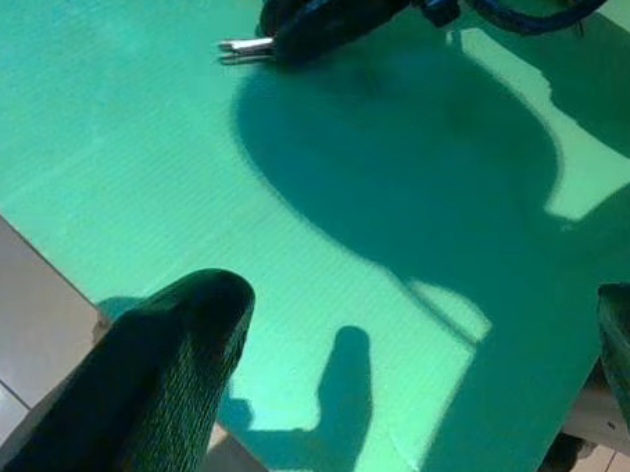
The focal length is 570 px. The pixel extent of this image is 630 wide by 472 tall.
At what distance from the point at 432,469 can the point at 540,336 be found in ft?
0.251

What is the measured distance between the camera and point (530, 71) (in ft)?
1.004

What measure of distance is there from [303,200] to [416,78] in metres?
0.096

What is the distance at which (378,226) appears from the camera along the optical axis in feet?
0.802

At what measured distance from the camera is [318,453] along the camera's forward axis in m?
0.202

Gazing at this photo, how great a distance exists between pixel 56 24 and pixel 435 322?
0.206 m

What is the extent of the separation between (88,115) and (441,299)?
0.164m

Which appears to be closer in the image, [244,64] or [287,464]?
[287,464]

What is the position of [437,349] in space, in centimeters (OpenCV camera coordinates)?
(5.1, 4.6, 22.6)

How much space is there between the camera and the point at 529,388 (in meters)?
0.227

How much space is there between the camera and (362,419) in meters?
0.210

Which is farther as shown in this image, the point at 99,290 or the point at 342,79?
the point at 342,79

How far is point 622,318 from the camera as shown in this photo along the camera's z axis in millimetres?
88

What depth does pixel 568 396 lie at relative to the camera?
0.228m

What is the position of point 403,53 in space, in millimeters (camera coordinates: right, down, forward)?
(46, -94, 290)

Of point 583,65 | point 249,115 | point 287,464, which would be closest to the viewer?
point 287,464

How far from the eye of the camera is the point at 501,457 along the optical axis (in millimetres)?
213

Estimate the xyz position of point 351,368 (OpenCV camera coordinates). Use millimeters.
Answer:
(15, 51, 217)

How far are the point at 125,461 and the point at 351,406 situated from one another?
0.520 feet

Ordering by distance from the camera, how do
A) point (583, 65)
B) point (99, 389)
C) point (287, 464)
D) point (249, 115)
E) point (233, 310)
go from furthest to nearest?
point (583, 65) → point (249, 115) → point (287, 464) → point (233, 310) → point (99, 389)

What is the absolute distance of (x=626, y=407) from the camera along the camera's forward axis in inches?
3.39

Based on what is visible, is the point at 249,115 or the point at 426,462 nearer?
the point at 426,462

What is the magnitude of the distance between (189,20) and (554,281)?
208 millimetres
